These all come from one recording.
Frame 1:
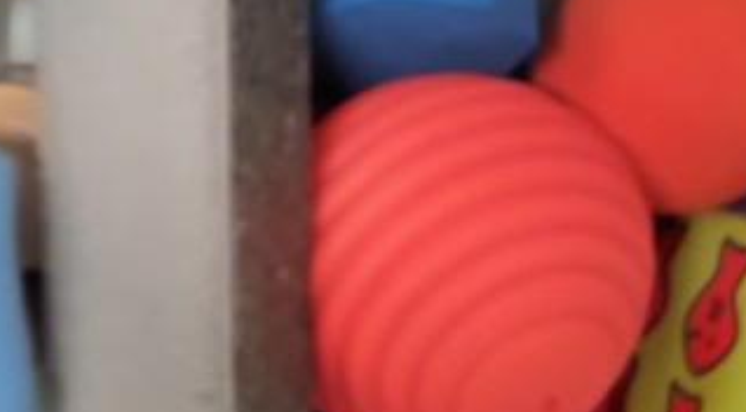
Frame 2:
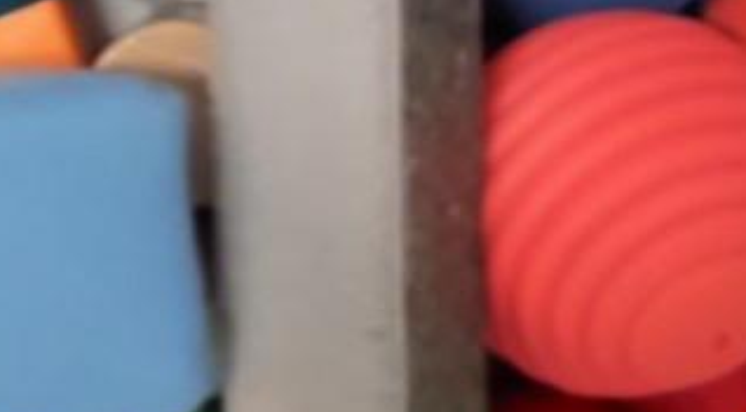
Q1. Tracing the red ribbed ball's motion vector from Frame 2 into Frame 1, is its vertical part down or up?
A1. down

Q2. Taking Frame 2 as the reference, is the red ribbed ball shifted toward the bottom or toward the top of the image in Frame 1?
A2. toward the bottom

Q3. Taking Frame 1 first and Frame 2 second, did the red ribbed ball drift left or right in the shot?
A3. right

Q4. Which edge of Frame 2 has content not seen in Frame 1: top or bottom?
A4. bottom

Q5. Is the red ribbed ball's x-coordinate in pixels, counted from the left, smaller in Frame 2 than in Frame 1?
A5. no

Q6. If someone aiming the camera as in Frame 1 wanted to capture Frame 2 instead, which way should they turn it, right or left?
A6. left

